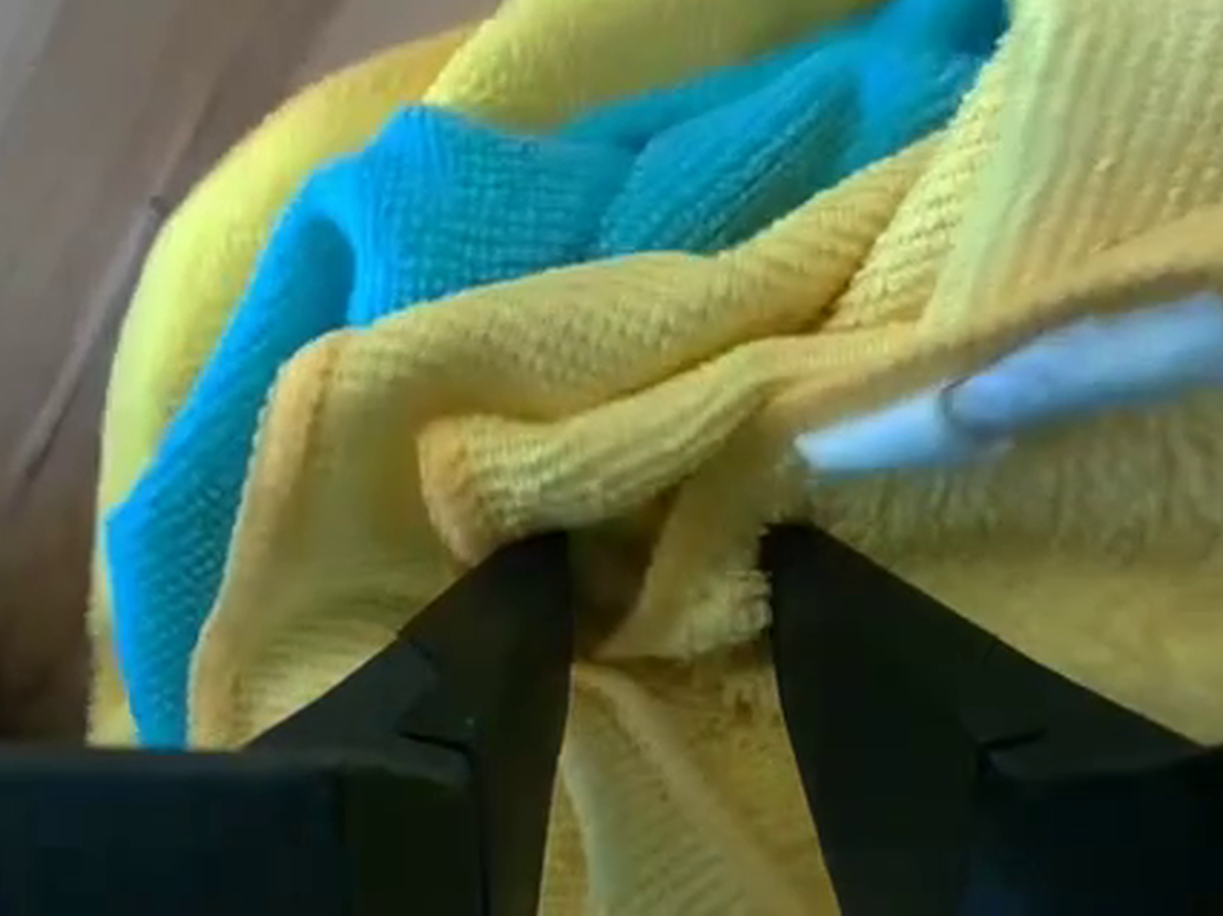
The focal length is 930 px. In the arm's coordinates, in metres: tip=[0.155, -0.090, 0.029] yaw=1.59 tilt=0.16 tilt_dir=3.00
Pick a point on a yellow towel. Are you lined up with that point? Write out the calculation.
Yellow towel: at (661, 558)
Going straight down, the gripper lands at: (680, 570)
Offset right in the image ≈ -0.003 m
Offset up in the image ≈ 0.006 m
Image right, in the arm's axes = (cos(yaw), sin(yaw)) = (cos(1.59), sin(1.59)) = (-0.019, 1.000)
Image up, in the arm's axes = (-sin(yaw), cos(yaw)) = (-1.000, -0.019)
Move = offset right × image right + offset up × image up = -0.003 × (-0.019, 1.000) + 0.006 × (-1.000, -0.019) = (-0.006, -0.003) m
Target = tip + move = (0.155, -0.090) + (-0.006, -0.003) = (0.149, -0.093) m
Distance to move = √((-0.006)² + (-0.003)²) = 0.007 m
Lined up (within 0.02 m)? 0.007 < 0.02, so yes
